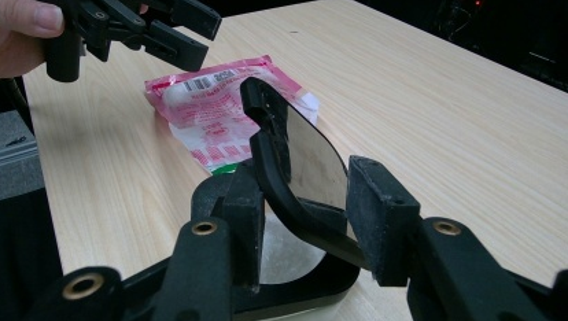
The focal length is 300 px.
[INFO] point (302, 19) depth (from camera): 0.542m
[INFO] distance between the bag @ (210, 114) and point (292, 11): 0.374m
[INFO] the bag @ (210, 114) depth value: 0.295m
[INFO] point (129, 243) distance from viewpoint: 0.218m
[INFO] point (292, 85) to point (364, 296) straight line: 0.222m
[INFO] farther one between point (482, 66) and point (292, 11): point (292, 11)
